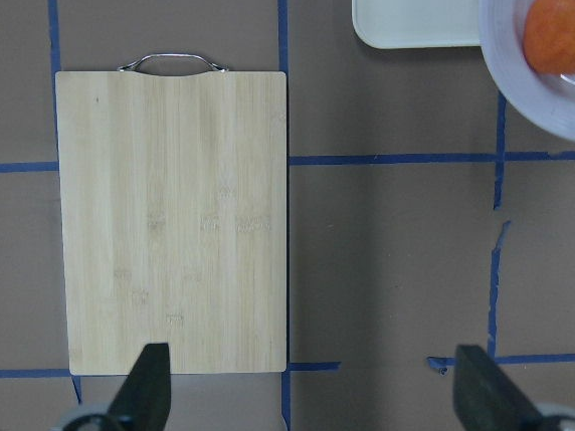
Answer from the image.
The side of the gripper that the orange is on is the right.
The orange lies ahead of the gripper tips, along the gripper axis, by 20 cm.
To line up on the orange, the camera view shows the gripper should go up.
